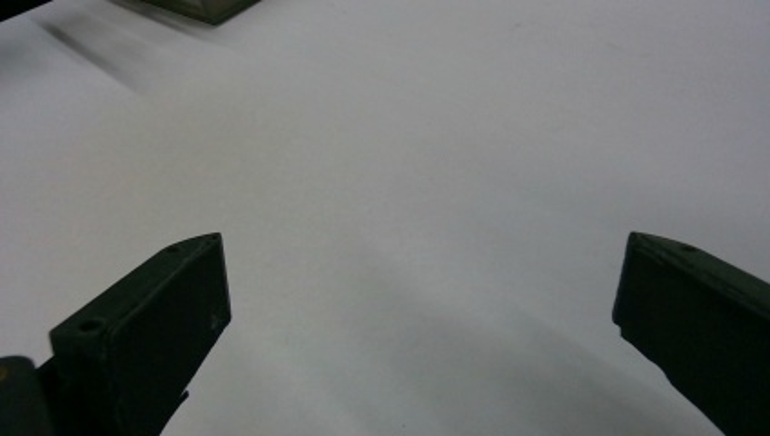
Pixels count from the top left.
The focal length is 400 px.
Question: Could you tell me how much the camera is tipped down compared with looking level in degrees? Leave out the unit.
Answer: 50

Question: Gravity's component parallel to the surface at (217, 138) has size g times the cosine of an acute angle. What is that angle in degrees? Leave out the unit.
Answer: 90

